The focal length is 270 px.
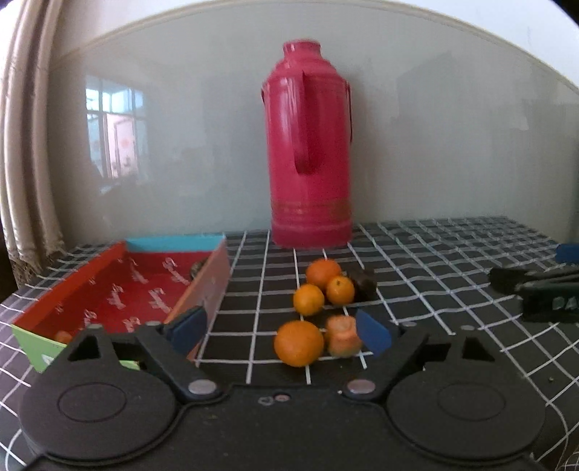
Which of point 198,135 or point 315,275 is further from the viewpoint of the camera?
point 198,135

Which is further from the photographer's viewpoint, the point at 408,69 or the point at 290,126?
the point at 408,69

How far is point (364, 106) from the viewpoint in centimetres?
50.7

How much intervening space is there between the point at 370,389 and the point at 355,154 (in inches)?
21.60

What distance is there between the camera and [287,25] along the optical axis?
0.444 metres

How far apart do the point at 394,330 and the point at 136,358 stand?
0.100m

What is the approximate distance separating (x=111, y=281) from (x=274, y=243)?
28.1 cm

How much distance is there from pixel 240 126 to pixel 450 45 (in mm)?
584

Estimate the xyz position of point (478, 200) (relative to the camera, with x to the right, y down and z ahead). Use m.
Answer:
(0.513, -0.119, 0.571)

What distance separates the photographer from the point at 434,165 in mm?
545

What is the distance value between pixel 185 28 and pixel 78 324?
2.035 ft

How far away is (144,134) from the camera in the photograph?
0.515 meters

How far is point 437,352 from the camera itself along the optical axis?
79mm

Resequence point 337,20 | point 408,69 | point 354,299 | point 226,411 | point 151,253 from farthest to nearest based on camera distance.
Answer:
1. point 408,69
2. point 337,20
3. point 151,253
4. point 354,299
5. point 226,411

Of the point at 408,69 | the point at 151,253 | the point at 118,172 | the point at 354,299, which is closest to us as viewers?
the point at 354,299

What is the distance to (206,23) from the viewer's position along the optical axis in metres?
0.435

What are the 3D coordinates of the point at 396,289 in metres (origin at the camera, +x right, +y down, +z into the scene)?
(0.136, 0.053, 0.304)

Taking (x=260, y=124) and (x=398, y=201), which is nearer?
(x=260, y=124)

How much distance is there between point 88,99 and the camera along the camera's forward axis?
1.546 feet

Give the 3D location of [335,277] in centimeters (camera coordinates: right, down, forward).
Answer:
(5.3, 3.4, 27.9)

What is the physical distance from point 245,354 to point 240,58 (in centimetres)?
55.4

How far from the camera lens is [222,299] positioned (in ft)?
1.024

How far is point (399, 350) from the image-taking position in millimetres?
76
